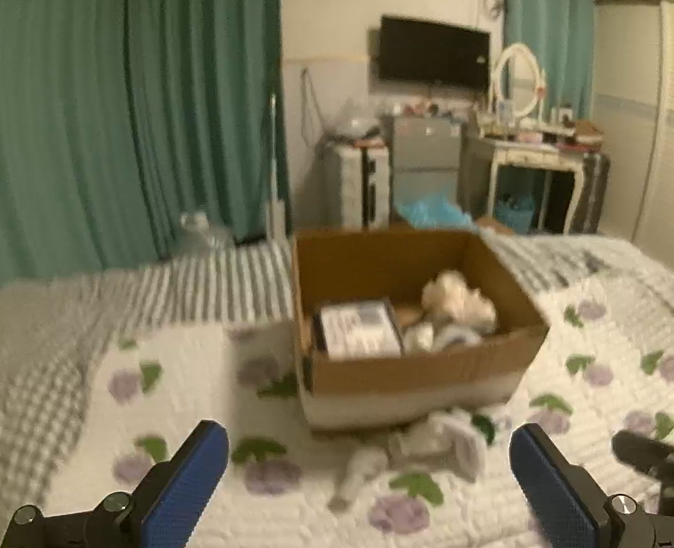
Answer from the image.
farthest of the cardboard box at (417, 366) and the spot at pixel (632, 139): the spot at pixel (632, 139)
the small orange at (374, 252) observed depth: not in frame
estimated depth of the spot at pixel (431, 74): 1.95 meters
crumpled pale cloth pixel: (429, 446)
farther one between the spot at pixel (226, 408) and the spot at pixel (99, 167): the spot at pixel (99, 167)
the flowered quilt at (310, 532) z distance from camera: 0.23 meters
